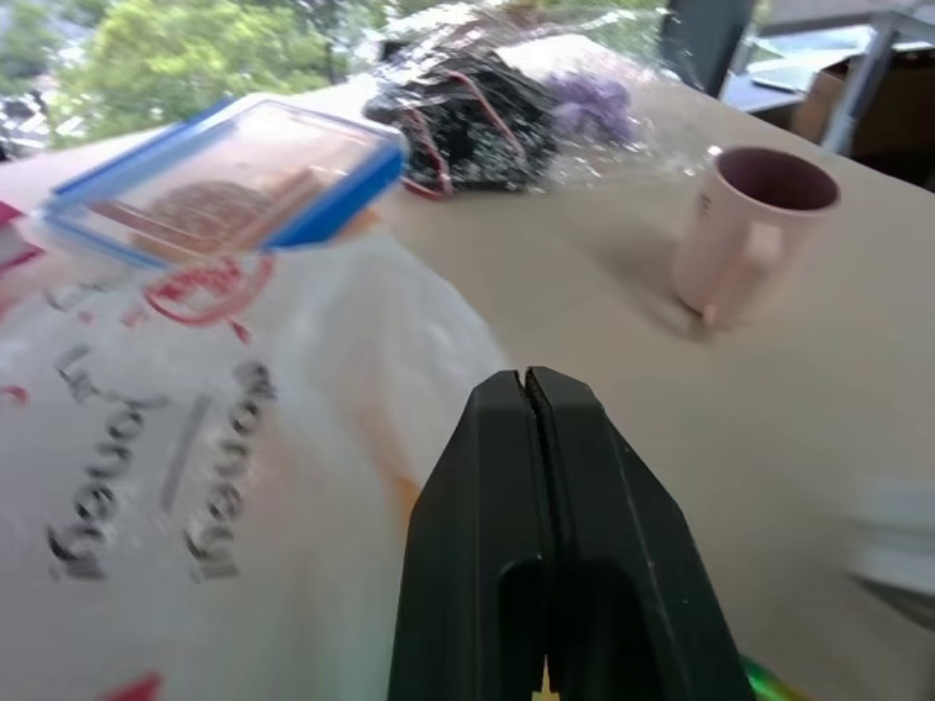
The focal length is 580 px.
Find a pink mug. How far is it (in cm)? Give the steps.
Pixel: (770, 218)
Edges: (698, 204), (792, 266)
Apparent size = sqrt((792 - 698)**2 + (266 - 204)**2) = 113 px
True size ~ 6.6 cm
Distance from the camera = focal length * true size / apparent size = 580 * 6.6 / 113 = 33.9 cm
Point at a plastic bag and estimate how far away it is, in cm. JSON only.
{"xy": [611, 98], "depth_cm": 48.0}
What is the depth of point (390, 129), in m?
0.375
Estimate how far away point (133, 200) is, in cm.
30.8
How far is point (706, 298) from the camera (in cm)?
36.5
